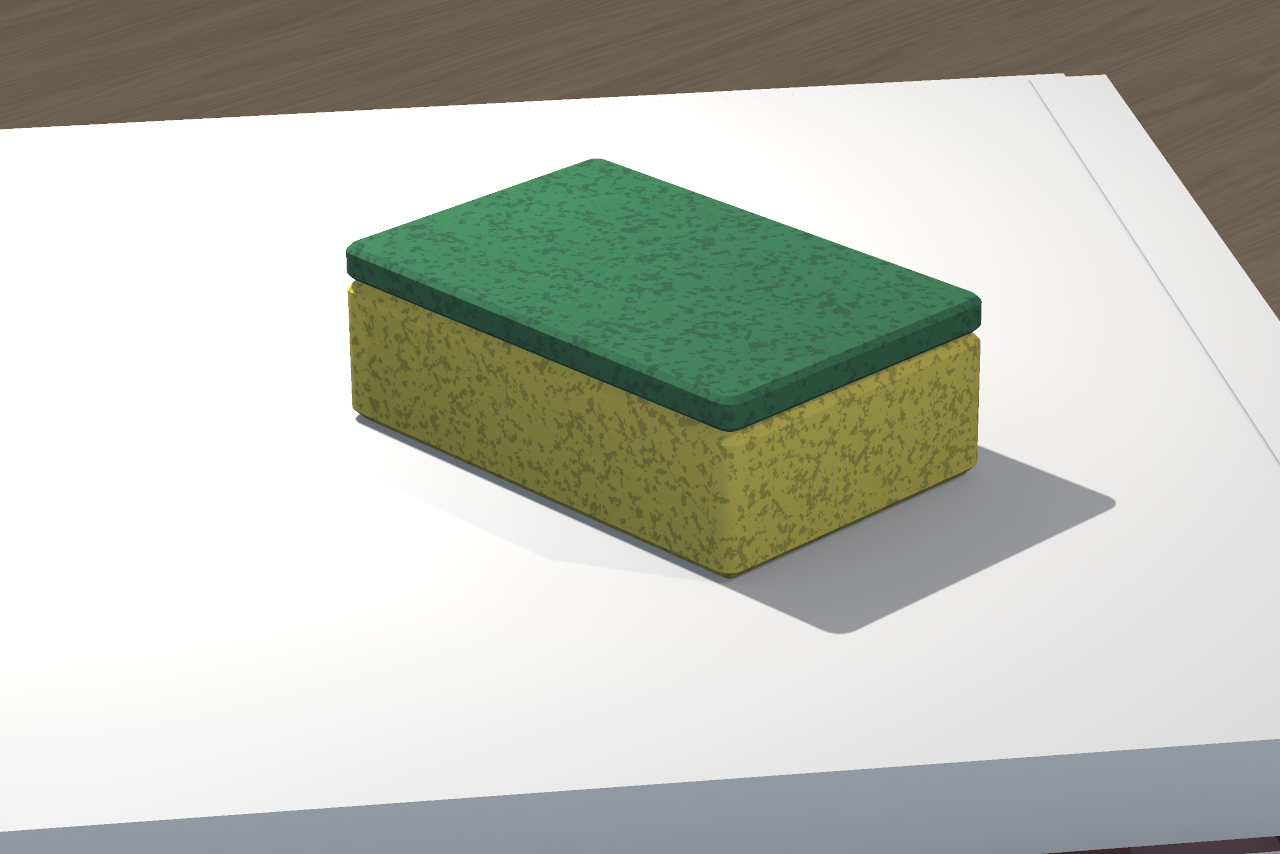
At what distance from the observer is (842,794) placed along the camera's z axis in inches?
23.14

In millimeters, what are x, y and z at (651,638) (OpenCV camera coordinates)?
(2, 32, 624)

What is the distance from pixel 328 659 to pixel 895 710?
0.086m

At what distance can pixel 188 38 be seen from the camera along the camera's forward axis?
7.241 ft

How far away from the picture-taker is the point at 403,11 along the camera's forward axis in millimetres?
2245

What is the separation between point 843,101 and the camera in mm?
841

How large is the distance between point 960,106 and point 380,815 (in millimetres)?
303

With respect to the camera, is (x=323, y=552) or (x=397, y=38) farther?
(x=397, y=38)

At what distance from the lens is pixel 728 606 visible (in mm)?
634

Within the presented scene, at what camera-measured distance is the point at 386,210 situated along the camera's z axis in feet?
2.582

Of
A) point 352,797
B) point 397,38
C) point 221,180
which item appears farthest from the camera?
point 397,38

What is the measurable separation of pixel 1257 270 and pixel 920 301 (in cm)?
125.9

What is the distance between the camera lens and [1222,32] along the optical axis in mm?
2203

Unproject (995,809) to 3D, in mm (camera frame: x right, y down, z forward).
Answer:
(51, 55, 592)

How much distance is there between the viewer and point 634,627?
2.058 ft

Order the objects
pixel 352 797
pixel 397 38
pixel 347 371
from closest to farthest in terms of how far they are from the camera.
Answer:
pixel 352 797
pixel 347 371
pixel 397 38

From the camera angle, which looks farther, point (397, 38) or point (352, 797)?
point (397, 38)

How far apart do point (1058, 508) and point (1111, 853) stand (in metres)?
0.086

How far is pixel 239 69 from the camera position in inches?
85.08

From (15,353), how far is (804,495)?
160 millimetres

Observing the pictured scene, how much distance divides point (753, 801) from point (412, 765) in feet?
0.161

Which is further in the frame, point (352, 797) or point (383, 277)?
point (383, 277)

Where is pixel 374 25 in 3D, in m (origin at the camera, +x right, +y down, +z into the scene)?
(-0.144, -0.218, 2.224)
